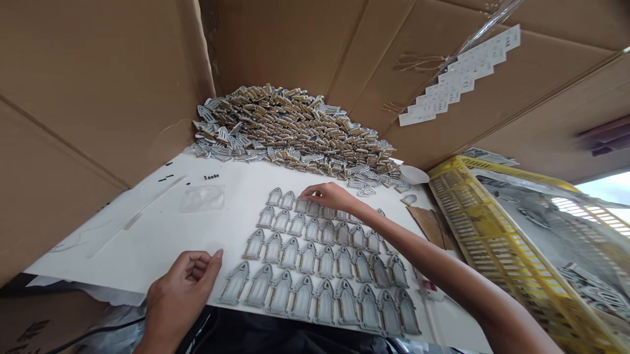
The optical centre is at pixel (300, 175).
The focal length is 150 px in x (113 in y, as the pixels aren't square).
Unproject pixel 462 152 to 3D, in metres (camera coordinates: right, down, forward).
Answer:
(0.546, -0.104, 0.521)

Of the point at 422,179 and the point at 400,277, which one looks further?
the point at 422,179

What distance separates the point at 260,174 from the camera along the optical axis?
0.50 m

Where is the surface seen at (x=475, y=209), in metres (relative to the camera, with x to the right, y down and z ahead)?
(0.474, 0.123, 0.419)

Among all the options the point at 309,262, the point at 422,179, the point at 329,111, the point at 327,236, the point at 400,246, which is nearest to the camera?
the point at 400,246

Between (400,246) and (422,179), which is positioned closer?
(400,246)

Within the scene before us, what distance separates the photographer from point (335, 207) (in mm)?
343

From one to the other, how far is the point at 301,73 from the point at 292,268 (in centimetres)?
192.3

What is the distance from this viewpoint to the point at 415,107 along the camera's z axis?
17.41 inches

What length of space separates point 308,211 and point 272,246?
14.4 centimetres

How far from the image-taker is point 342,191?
0.36m

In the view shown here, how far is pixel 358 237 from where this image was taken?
0.39 meters

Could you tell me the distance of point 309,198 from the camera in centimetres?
40.3

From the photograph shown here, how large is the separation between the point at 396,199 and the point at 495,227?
8.67 inches

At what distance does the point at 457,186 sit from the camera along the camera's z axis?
0.49 meters

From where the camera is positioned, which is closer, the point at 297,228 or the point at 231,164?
the point at 297,228

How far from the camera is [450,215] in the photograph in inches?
18.70

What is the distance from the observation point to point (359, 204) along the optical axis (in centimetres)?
33.3

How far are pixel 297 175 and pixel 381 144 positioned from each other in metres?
0.31

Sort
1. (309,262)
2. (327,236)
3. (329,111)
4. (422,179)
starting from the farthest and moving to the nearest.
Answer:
1. (422,179)
2. (329,111)
3. (327,236)
4. (309,262)

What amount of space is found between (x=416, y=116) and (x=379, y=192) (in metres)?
0.33

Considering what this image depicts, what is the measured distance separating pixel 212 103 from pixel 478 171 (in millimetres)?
905

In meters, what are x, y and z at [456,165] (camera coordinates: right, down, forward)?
(0.518, -0.042, 0.512)
